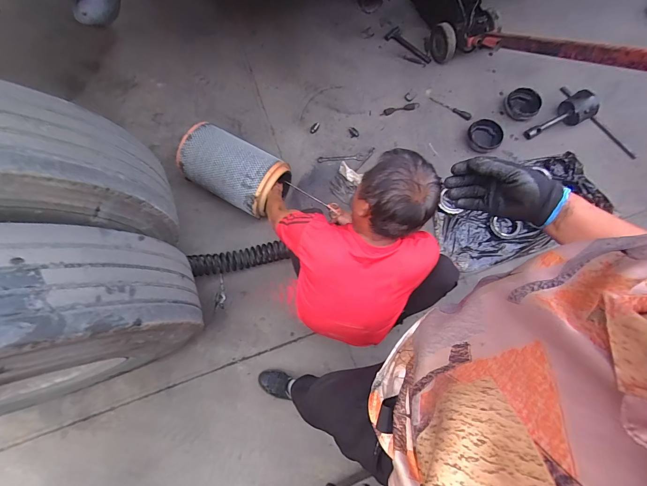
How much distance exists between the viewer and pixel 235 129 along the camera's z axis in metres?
1.636

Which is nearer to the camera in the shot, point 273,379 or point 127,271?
point 127,271

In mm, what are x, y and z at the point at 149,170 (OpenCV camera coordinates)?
(-533, -222, 992)

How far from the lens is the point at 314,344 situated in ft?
4.599

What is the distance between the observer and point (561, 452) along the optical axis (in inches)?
6.00

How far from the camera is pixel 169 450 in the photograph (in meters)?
1.315

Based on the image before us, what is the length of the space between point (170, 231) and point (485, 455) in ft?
3.688

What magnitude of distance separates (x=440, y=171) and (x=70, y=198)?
1450 mm

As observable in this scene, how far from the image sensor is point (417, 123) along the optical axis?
1.638m

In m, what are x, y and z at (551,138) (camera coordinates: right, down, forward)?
(1.104, -0.506, 1.571)

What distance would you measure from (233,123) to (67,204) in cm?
100.9

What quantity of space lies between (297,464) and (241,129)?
1.522 meters

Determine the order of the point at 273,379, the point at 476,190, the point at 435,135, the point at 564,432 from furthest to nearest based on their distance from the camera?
the point at 435,135 → the point at 273,379 → the point at 476,190 → the point at 564,432

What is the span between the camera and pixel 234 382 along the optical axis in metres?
1.359

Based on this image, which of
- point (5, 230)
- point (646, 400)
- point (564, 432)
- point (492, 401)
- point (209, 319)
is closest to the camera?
point (646, 400)

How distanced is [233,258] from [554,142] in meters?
1.620

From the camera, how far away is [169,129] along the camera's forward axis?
1715 mm

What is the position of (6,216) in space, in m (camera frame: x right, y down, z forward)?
(-0.698, -0.059, 0.714)

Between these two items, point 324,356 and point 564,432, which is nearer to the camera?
point 564,432

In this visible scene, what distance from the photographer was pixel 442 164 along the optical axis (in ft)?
5.226

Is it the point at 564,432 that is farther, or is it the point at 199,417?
the point at 199,417

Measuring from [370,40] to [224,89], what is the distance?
2.742ft

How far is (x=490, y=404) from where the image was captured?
7.59 inches
